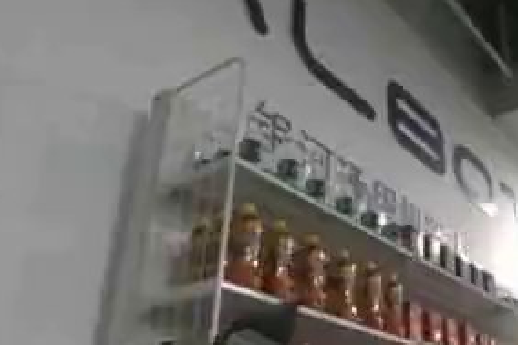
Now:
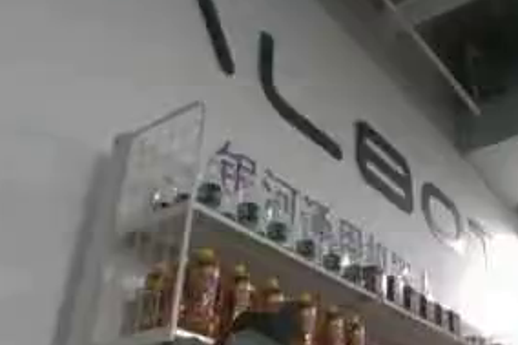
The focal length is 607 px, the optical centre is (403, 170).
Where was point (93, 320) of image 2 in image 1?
[140, 273]
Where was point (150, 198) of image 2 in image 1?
[191, 155]
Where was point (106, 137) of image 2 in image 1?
[146, 96]
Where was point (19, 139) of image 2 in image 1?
[62, 96]
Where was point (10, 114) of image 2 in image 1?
[53, 71]
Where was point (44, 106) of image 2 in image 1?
[85, 64]
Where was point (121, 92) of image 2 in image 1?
[158, 50]
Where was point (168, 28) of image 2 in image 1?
out of view
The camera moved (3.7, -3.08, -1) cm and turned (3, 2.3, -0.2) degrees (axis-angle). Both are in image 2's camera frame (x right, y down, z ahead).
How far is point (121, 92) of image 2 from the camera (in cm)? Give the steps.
Match in image 1: (158, 50)
Lens distortion: small
With the camera's turn undone = (158, 50) rotated by (-3, -2.3, 0.2) degrees = (132, 80)
Shift in y = 80 - 92 = -12 px
Pixels from centre = 80 - 170 = -90 px
Depth = (focal length * move down - pixels from centre * move ahead) / shift = (607 * (-3.08) - (-90) * (-1)) / (-12) = (-1869.56 - 90) / (-12) = -1959.56 / (-12) = 163.3 cm
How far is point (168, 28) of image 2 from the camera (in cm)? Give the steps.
Match in image 1: out of view, so can't triangulate
Depth ~ 190.1 cm
